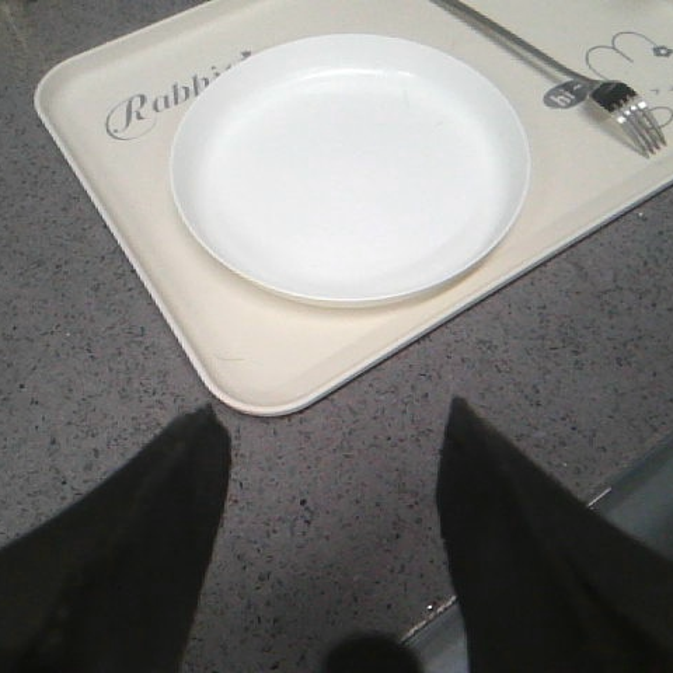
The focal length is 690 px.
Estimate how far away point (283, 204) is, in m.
0.36
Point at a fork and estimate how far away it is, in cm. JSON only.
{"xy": [626, 105], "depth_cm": 37.7}
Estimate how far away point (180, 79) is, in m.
0.41
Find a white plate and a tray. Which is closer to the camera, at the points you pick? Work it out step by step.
White plate: pixel (351, 168), depth ≈ 36.8 cm
Tray: pixel (269, 354), depth ≈ 31.3 cm
Comparison: 31.3 < 36.8
Closer to the camera: tray
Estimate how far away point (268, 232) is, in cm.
34.8
